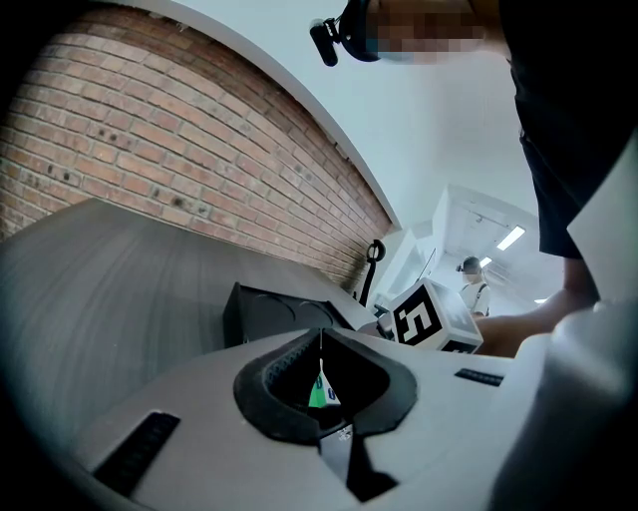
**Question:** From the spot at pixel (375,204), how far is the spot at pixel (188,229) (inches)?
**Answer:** They're about 46.6 in apart.

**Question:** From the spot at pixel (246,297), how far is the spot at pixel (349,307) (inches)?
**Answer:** They're about 20.5 in apart.

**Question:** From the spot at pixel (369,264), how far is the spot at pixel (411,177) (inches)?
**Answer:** They're about 33.9 in apart.

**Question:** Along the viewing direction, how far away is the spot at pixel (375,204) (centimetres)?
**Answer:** About 111.5 cm.

